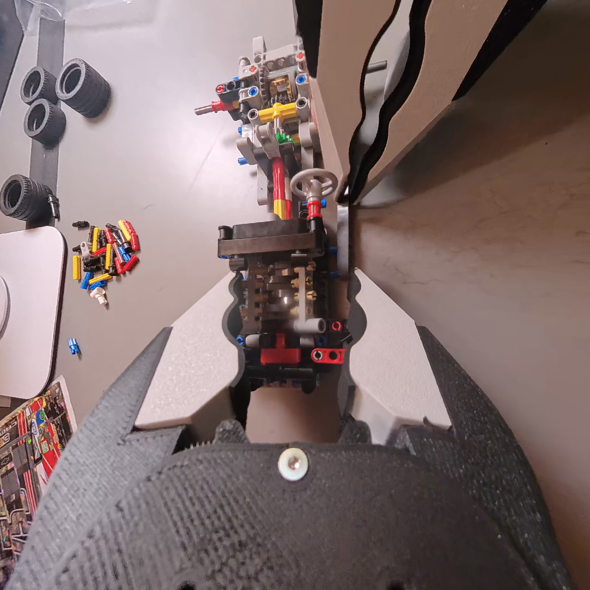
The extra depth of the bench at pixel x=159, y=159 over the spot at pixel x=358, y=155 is 5 cm.
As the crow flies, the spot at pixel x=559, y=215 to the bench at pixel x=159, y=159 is 28 cm.
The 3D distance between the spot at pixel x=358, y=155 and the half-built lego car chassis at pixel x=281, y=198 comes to 6 cm.
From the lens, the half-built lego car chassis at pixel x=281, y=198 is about 15 cm away.
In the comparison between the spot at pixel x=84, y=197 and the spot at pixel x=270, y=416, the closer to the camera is the spot at pixel x=270, y=416.
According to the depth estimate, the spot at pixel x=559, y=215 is 13 cm from the camera.
